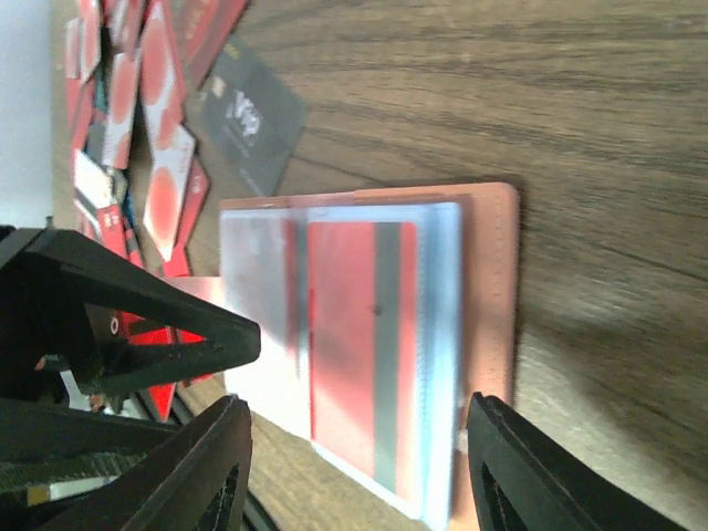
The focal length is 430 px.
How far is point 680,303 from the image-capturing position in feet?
0.29

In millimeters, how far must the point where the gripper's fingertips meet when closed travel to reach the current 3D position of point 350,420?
58

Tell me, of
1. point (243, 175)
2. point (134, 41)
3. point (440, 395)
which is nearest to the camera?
point (440, 395)

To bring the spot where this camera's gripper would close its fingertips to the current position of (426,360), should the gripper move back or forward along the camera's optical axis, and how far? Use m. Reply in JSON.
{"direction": "forward", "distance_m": 0.028}

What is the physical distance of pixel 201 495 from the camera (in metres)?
0.07

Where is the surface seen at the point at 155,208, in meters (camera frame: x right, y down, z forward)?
(-0.136, -0.039, 0.297)

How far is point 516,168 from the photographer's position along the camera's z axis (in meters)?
0.11

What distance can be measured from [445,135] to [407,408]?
0.270ft

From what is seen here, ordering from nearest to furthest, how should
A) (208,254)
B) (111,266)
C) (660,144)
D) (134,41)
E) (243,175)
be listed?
1. (660,144)
2. (111,266)
3. (243,175)
4. (208,254)
5. (134,41)

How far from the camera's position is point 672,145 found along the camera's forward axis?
0.290 ft

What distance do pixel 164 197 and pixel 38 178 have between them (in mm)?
473

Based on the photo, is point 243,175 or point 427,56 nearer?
point 427,56

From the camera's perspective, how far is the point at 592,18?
9.7cm

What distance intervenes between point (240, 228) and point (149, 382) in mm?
75

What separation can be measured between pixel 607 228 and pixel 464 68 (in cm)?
6.0

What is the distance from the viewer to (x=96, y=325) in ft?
0.50

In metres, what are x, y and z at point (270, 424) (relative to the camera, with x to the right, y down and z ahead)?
(-0.040, 0.078, 0.212)

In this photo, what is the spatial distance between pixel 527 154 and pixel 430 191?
0.099 feet

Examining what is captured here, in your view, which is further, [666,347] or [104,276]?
[104,276]

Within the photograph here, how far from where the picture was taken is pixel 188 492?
0.07 m

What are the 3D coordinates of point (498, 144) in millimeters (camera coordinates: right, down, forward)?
(40, -33, 116)

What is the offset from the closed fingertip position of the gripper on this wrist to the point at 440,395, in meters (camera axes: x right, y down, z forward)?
(0.024, 0.003, 0.027)

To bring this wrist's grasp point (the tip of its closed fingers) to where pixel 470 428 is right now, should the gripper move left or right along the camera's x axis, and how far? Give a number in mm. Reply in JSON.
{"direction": "right", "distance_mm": 26}

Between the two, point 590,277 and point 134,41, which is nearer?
point 590,277

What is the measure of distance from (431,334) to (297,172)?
0.10m

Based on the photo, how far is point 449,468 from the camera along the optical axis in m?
0.12

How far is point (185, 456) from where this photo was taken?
67 mm
